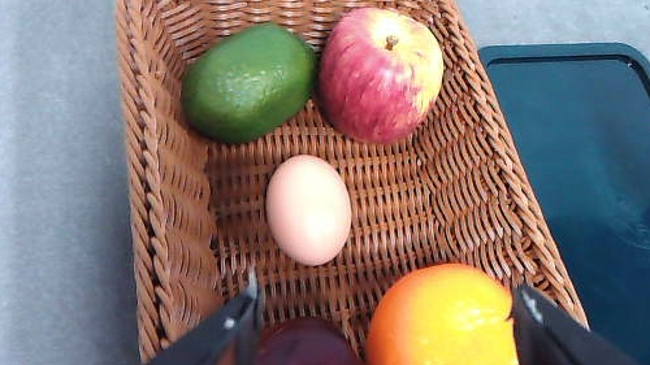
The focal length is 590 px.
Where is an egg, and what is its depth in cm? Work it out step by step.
Location: (308, 211)
Endpoints: (309, 155), (309, 265)
Size in the image = 265 - 155 = 110 px
True size ~ 5.9 cm
Distance from the camera = focal length * true size / size in the image = 590 * 5.9 / 110 = 31.6 cm
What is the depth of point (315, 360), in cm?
23.8
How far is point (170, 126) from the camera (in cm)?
29.9
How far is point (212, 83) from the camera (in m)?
0.303
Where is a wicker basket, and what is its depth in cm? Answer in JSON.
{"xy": [155, 190], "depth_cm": 26.1}
